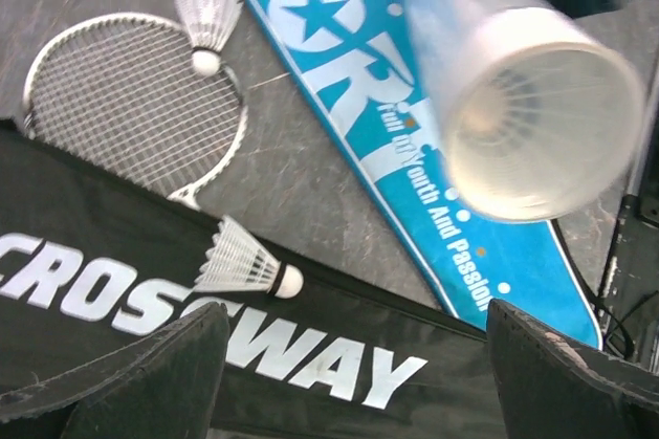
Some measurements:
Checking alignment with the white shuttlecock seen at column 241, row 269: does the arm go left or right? Left.
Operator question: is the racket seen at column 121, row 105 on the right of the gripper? No.
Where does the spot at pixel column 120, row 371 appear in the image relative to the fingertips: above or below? Below.
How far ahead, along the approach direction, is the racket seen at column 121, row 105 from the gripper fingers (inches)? 12.6 in.
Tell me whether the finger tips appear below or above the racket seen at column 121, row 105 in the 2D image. Below.
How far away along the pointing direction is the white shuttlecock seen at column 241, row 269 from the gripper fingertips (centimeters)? 13.1 cm.
